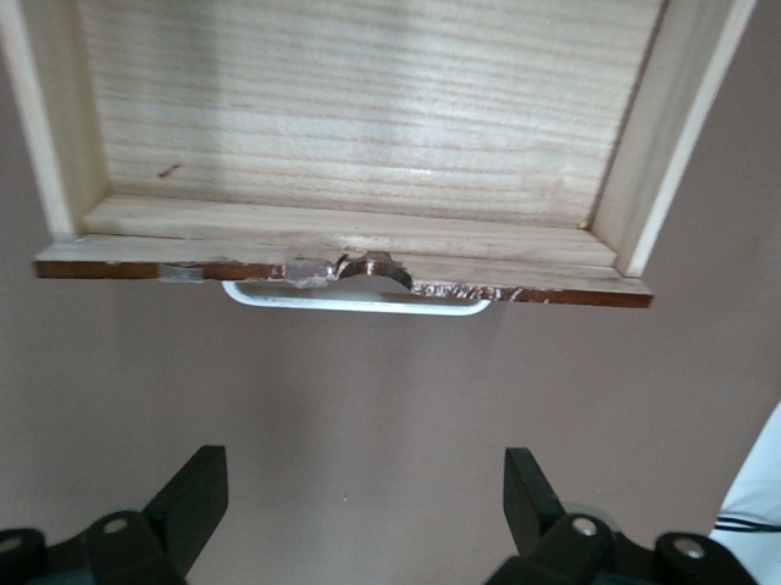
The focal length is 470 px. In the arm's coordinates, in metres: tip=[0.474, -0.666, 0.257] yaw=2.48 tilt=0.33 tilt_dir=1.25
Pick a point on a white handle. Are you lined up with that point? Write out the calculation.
White handle: pixel (323, 299)
Spot straight below the gripper: (350, 313)
Gap right in the image: about -0.015 m
Gap up in the image: about 0.010 m
Image right, in the arm's axes = (cos(yaw), sin(yaw)) = (cos(2.48), sin(2.48)) = (-0.789, 0.614)
Image up, in the arm's axes = (-sin(yaw), cos(yaw)) = (-0.614, -0.789)
Move = gap right * image right + gap up * image up = -0.015 * (-0.789, 0.614) + 0.010 * (-0.614, -0.789) = (0.006, -0.017) m
Goal = tip + move = (0.474, -0.666) + (0.006, -0.017) = (0.480, -0.683) m
Length of the move = sqrt(0.006^2 + (-0.017)^2) = 0.018 m
Lined up (within 0.02 m)? 0.018 < 0.02, so yes
